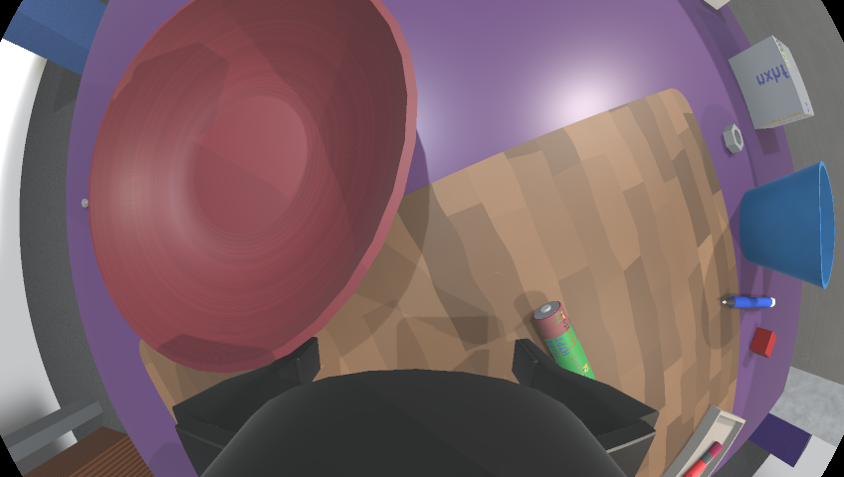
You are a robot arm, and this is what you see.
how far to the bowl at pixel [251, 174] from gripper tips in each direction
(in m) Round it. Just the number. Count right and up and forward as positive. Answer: (-0.08, 0.08, 0.02)
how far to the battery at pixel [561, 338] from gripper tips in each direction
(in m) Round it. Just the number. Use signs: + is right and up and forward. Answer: (0.06, 0.00, 0.00)
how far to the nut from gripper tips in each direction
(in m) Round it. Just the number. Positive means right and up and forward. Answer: (0.24, 0.12, 0.01)
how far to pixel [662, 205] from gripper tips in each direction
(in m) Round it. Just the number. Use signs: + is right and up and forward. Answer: (0.14, 0.07, 0.02)
